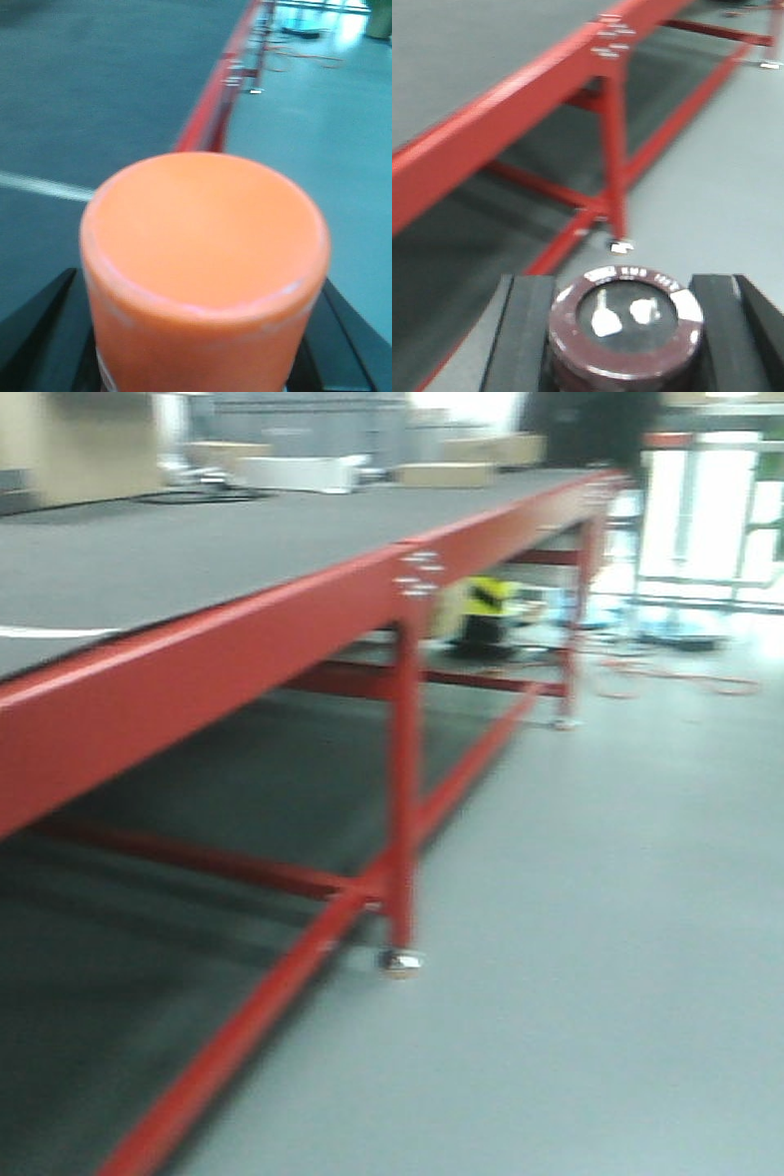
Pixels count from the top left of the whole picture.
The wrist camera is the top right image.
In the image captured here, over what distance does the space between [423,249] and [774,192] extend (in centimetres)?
117.8

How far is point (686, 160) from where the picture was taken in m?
1.841

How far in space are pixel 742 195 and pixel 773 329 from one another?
165.9 centimetres

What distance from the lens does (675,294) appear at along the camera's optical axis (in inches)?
4.27

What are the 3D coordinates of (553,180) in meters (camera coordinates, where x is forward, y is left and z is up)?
(1.822, 0.128, 0.056)

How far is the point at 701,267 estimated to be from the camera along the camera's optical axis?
4.812ft

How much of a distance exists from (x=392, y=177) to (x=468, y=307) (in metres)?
0.841

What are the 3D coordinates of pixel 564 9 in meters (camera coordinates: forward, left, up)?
(1.092, 0.053, 0.415)

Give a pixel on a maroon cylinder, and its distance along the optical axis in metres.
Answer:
(625, 344), 0.099 metres

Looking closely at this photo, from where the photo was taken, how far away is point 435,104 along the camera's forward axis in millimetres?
833

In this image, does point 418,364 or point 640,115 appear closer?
point 418,364

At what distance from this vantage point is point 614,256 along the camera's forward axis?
152.4cm

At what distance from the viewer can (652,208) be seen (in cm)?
166.7

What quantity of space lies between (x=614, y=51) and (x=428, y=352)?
2.962 ft

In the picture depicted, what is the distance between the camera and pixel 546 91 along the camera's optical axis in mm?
886

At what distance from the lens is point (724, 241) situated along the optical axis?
5.039ft

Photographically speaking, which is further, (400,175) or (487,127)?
(487,127)

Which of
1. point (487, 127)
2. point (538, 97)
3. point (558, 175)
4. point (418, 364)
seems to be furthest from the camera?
point (558, 175)
